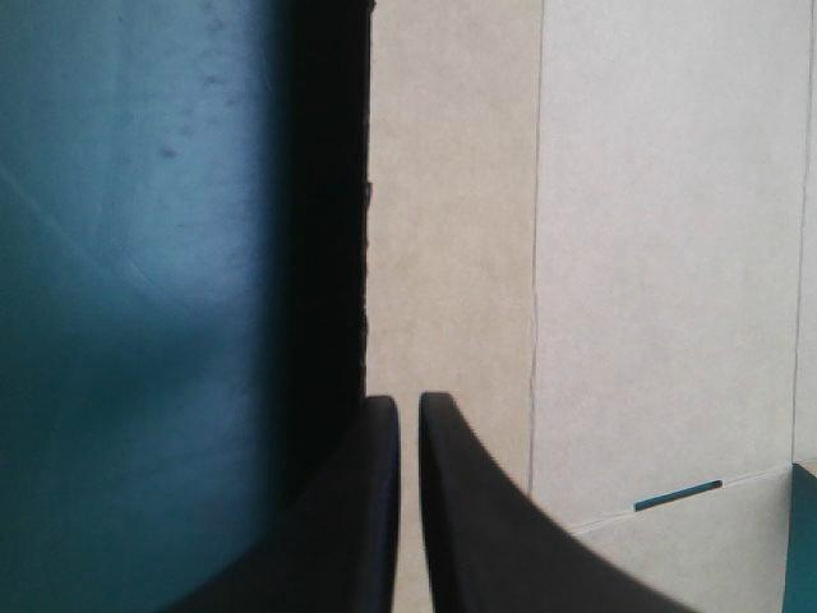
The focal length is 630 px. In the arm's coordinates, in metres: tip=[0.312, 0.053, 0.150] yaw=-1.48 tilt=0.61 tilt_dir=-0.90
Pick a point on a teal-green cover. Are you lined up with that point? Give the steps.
Teal-green cover: pixel (142, 256)
Spot straight below the gripper: (271, 373)
Offset right in the picture ≈ -0.035 m
Offset up in the picture ≈ 0.036 m
Picture right, in the arm's axes = (cos(yaw), sin(yaw)) = (cos(-1.48), sin(-1.48)) = (0.091, -0.996)
Picture up, in the arm's axes = (-sin(yaw), cos(yaw)) = (0.996, 0.091)
Move = offset right * picture right + offset up * picture up = -0.035 * (0.091, -0.996) + 0.036 * (0.996, 0.091) = (0.033, 0.038) m
Goal = tip + move = (0.312, 0.053) + (0.033, 0.038) = (0.345, 0.091) m
Distance to move = sqrt(0.033^2 + 0.038^2) = 0.050 m
Lined up (within 0.02 m)? 0.050 >= 0.02, so no
